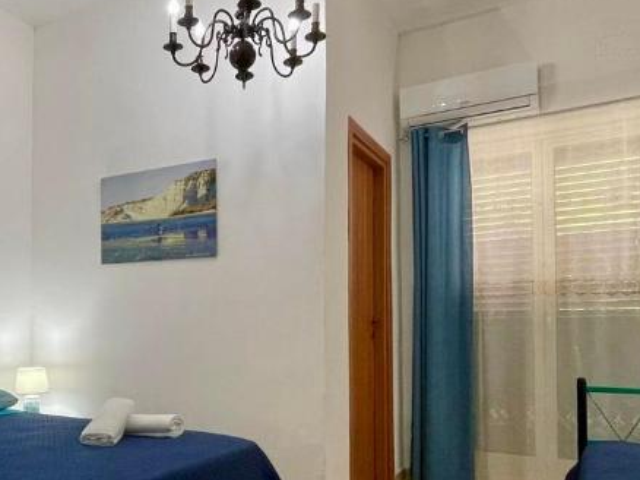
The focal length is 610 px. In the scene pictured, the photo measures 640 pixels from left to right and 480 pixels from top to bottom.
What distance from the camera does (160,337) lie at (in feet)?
11.4

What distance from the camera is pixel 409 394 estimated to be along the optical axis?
4.39 meters

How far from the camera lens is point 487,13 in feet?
15.1

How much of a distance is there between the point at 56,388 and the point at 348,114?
250cm

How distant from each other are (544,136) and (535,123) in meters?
0.10

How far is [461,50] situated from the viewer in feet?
15.1

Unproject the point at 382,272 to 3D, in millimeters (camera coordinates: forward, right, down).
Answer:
(4336, 355, 247)

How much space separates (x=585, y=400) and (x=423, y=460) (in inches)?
49.2

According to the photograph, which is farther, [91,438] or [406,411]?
[406,411]

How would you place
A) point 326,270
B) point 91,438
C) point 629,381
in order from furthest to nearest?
point 629,381 → point 326,270 → point 91,438

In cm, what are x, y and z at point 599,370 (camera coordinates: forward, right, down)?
(411, 158, 82)

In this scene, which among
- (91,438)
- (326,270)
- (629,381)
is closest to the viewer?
(91,438)

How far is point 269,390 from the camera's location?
3.21 metres

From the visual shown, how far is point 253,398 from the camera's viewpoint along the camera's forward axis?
3233mm

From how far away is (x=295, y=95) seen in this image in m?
3.36

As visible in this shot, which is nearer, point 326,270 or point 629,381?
point 326,270

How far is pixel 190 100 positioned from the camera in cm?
361

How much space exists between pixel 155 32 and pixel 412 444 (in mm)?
3153

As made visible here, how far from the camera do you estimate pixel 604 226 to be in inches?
166

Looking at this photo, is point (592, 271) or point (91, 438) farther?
point (592, 271)

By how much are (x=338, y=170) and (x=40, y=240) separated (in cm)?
208

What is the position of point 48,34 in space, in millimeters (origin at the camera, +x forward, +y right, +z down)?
(4124, -1904, -1432)

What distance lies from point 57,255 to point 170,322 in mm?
1043
